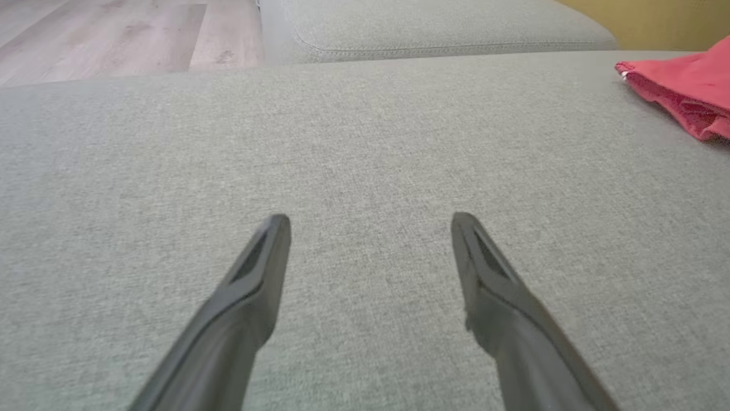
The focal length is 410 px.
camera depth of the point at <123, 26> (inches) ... 66.9
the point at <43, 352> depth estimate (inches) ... 5.3
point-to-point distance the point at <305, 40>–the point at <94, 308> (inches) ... 19.2
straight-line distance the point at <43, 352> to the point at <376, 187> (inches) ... 5.8
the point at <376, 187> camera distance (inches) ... 8.0
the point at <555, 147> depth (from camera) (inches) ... 9.3
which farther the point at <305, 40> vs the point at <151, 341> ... point at <305, 40>
